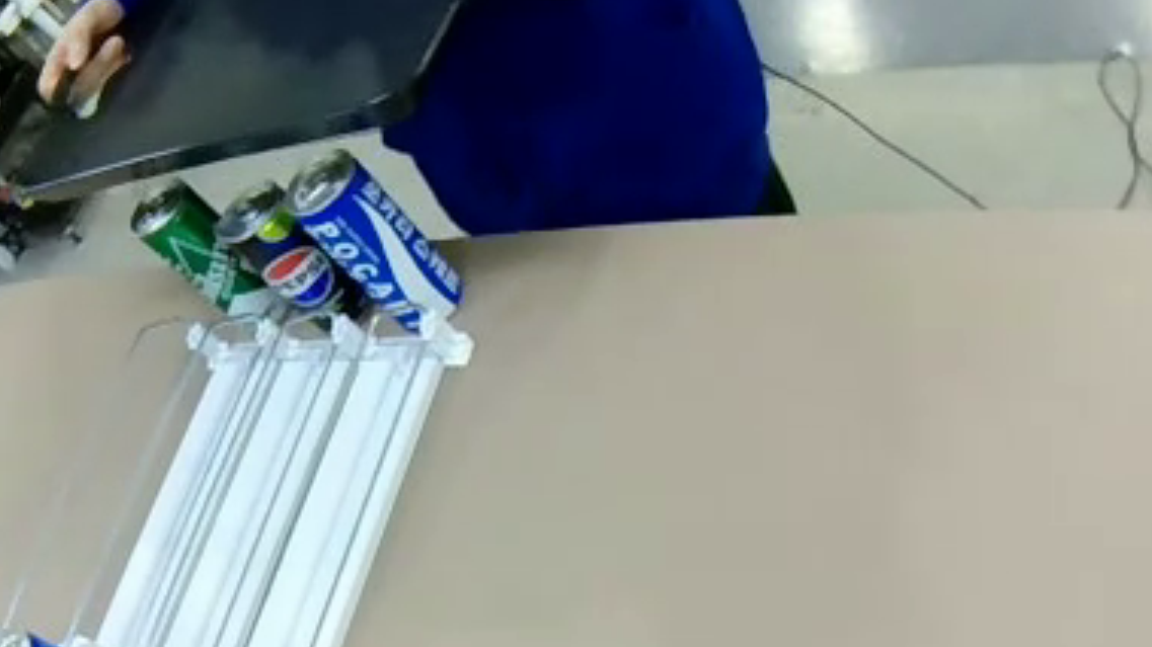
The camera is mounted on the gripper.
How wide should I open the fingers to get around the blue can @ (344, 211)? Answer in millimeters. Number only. 53
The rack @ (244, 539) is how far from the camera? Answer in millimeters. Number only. 722
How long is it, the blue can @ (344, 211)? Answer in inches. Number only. 5.1
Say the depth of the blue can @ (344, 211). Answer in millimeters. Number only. 649
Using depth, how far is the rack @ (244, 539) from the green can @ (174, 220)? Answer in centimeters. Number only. 22.6
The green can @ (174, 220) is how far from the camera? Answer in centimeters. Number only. 74.3
